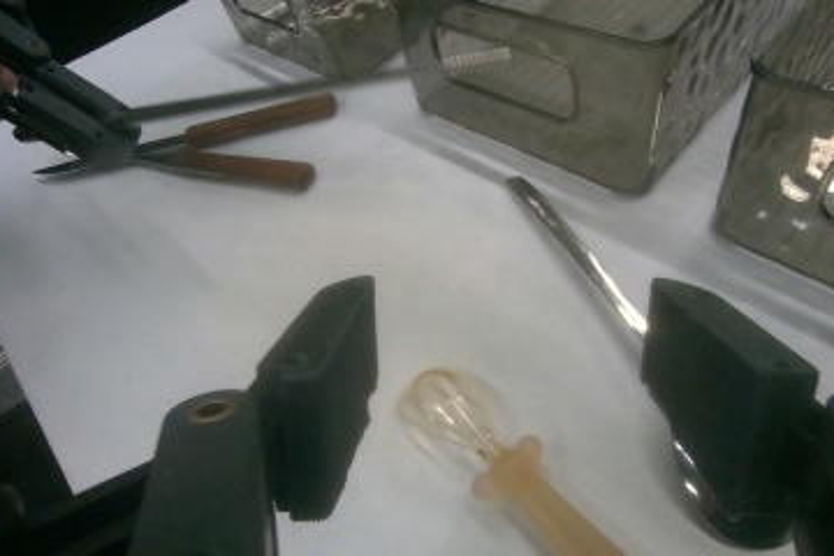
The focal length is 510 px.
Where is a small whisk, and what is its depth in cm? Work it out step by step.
Location: (443, 408)
Edges: (484, 499), (541, 442)
Size in pixels = sqrt((541 - 484)^2 + (499 - 442)^2) = 81 px
True size: about 2.7 cm
Depth = focal length * true size / size in pixels = 510 * 2.7 / 81 = 17.0 cm
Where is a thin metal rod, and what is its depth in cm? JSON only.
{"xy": [522, 188], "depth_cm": 24.6}
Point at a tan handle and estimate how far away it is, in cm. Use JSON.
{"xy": [311, 110], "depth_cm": 31.2}
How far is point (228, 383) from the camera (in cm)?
21.0
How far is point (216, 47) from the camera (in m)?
0.40
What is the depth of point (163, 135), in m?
0.34
